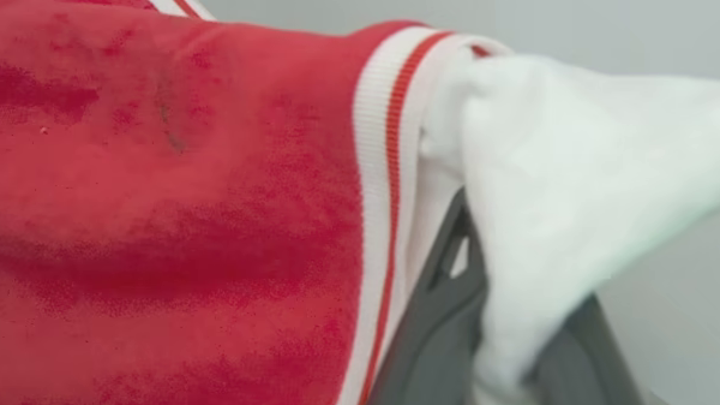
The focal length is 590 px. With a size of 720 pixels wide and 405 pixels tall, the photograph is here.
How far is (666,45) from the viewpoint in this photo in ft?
1.44

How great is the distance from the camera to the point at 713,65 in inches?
16.99

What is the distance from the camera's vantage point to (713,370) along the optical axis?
23.97 inches

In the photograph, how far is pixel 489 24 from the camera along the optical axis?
0.50 m

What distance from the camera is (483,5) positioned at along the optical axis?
1.615 feet

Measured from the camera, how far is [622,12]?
0.44 meters

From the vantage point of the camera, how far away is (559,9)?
463 mm

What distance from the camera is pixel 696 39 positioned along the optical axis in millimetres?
426

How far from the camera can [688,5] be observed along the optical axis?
413 mm
